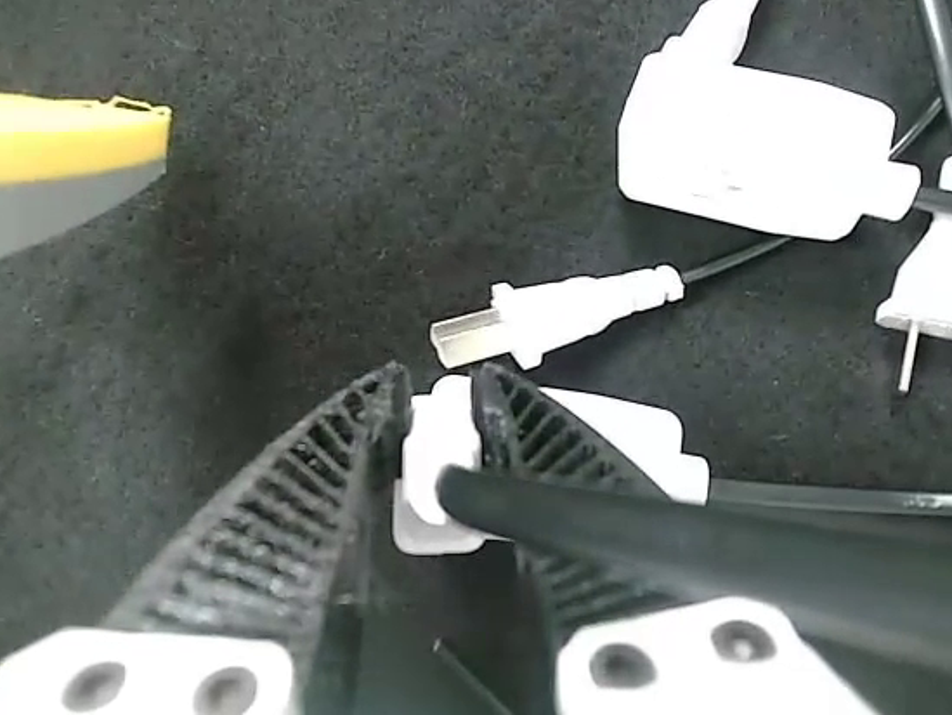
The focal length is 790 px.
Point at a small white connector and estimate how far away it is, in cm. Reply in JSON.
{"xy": [557, 316], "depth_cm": 15.8}
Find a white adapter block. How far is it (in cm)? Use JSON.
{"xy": [756, 151], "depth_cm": 14.7}
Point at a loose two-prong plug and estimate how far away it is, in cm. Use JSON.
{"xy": [951, 299], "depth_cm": 15.2}
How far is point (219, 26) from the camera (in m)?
0.203
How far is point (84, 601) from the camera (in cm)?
17.7
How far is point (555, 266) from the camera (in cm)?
17.6
